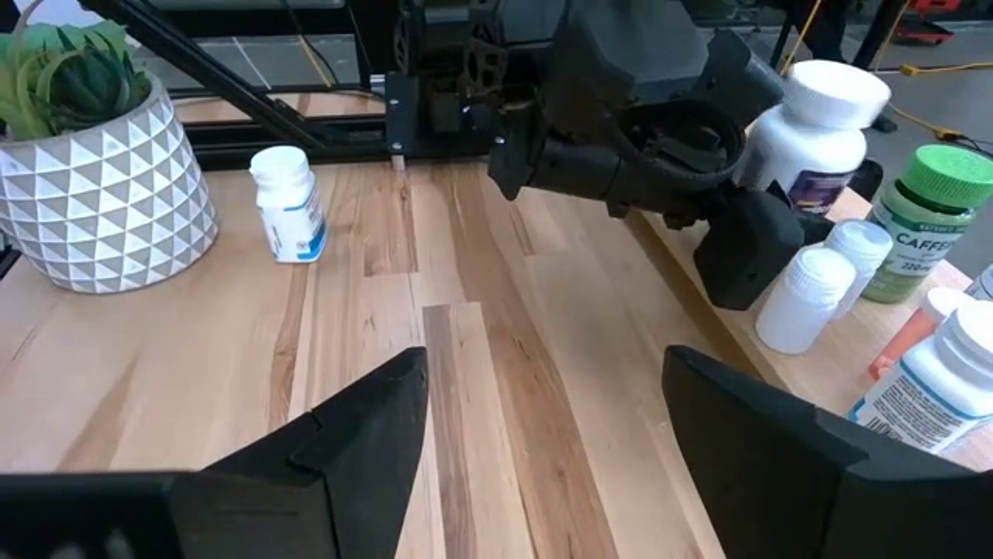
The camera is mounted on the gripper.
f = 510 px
### How far ahead along the tool axis is the big white bottle seen at x=807, y=137 from the TCP? A rough figure will do.
0.20 m

### Distance and direction, both horizontal and vertical, from the gripper's aim to the big white bottle seen at x=807, y=137? A rough figure will do.
right: 0.16 m, up: 0.03 m

